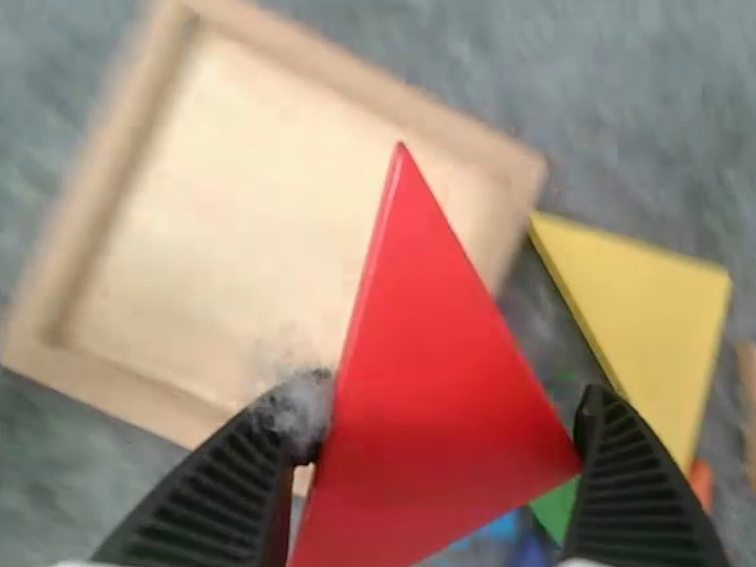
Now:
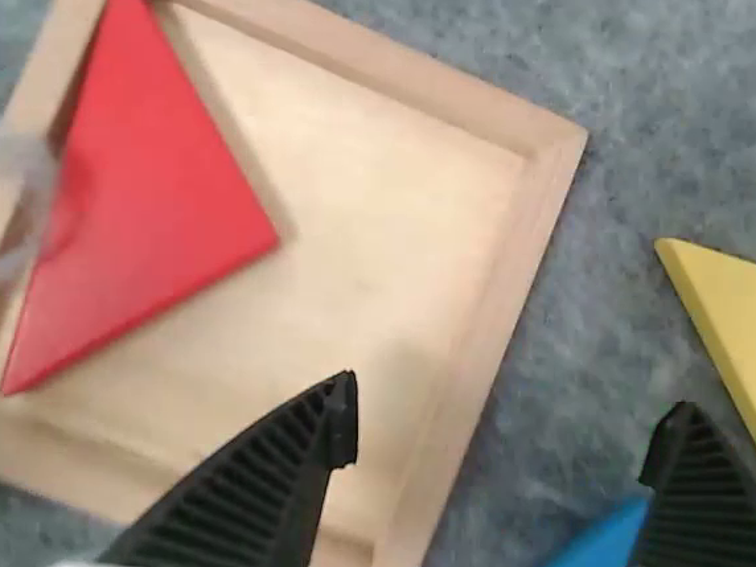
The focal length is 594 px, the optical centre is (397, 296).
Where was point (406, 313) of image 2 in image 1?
[330, 279]
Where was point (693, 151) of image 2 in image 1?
[556, 147]
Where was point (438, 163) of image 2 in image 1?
[353, 160]
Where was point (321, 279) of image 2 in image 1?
[262, 253]
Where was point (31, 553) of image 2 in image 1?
[32, 477]
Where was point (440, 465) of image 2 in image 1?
hidden
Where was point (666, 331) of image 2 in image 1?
[538, 289]
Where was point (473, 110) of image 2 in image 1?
[378, 118]
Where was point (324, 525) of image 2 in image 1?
hidden
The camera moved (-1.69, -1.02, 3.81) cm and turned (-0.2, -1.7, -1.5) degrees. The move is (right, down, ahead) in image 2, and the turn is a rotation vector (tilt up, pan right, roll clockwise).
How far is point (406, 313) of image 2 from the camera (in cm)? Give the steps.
In image 1: (330, 279)
Lens distortion: small
With the camera's turn undone = (330, 279) rotated by (0.2, 1.7, 1.5) degrees = (348, 275)
Shift in x = 348 − 406 = -58 px
Pixels from centre = 348 − 397 = -49 px
Depth = (focal length × move right − pixels from centre × move ahead) ÷ shift = (594 × (-1.69) − (-49) × 3.81) ÷ (-58) = (-1003.86 − (-186.69)) ÷ (-58) = -817.17 ÷ (-58) = 14.1 cm
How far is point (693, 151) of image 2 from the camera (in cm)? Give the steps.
In image 1: (556, 147)
Lens distortion: small
With the camera's turn undone = (556, 147) rotated by (0.2, 1.7, 1.5) degrees = (579, 148)
Shift in x = 579 − 693 = -114 px
Pixels from centre = 579 − 397 = 182 px
Depth = (focal length × move right − pixels from centre × move ahead) ÷ shift = (594 × (-1.69) − 182 × 3.81) ÷ (-114) = (-1003.86 − 693.42) ÷ (-114) = -1697.28 ÷ (-114) = 14.9 cm
